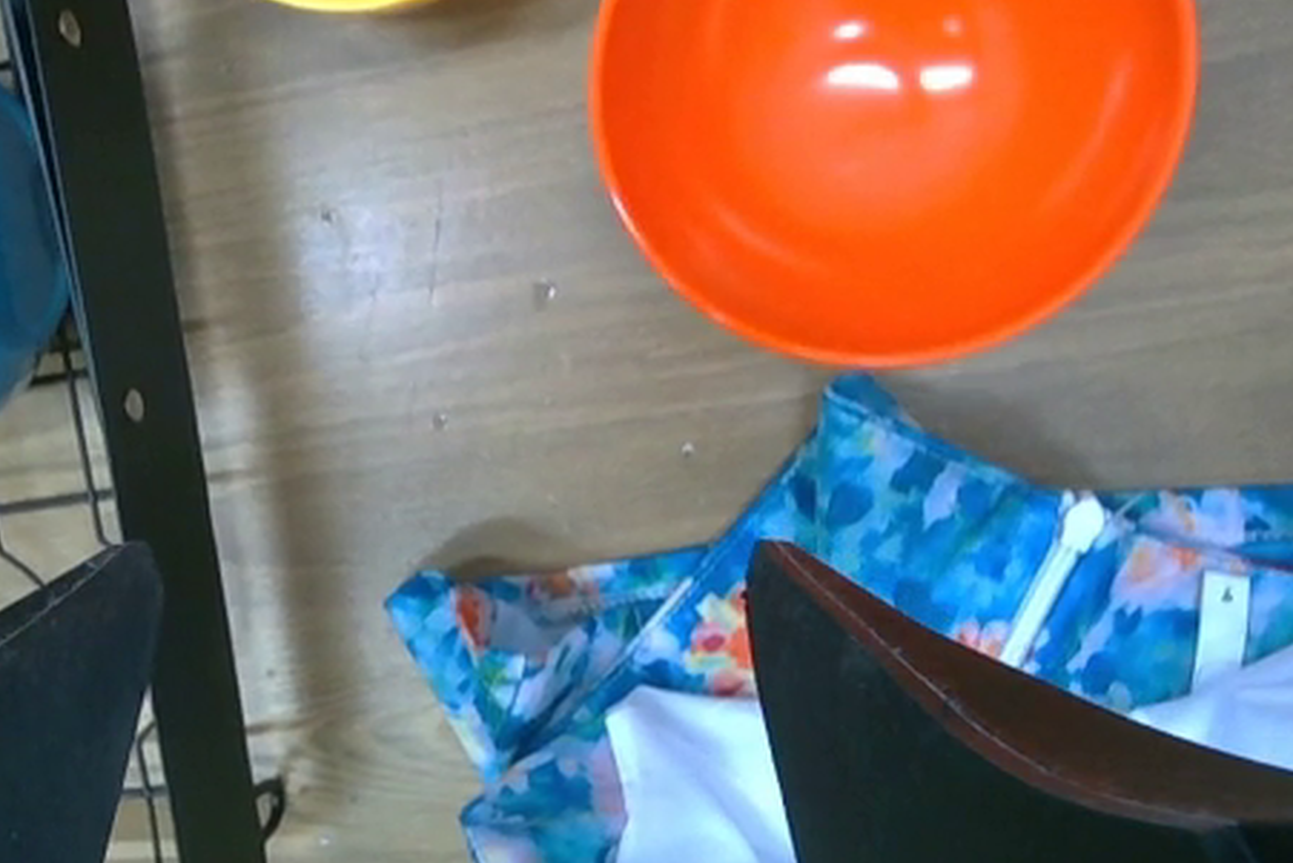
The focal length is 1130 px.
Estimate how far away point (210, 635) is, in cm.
31.2
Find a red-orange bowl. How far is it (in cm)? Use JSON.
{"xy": [893, 58], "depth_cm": 23.8}
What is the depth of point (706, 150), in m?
0.241
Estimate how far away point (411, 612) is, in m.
0.322
